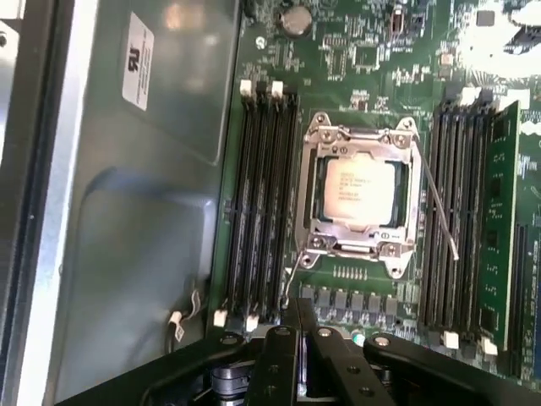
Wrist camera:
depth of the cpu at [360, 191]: 8.2 in
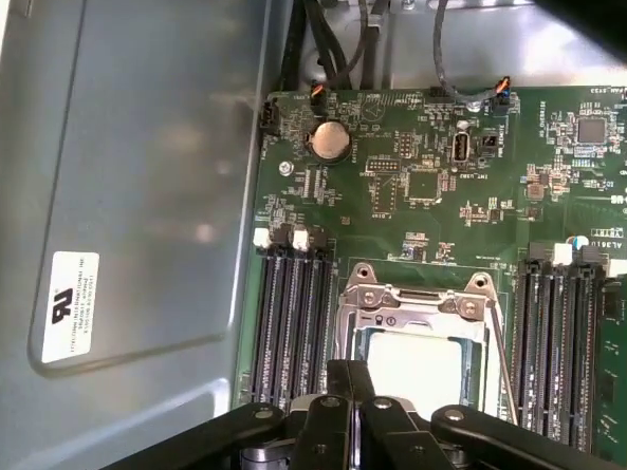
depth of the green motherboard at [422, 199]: 8.1 in
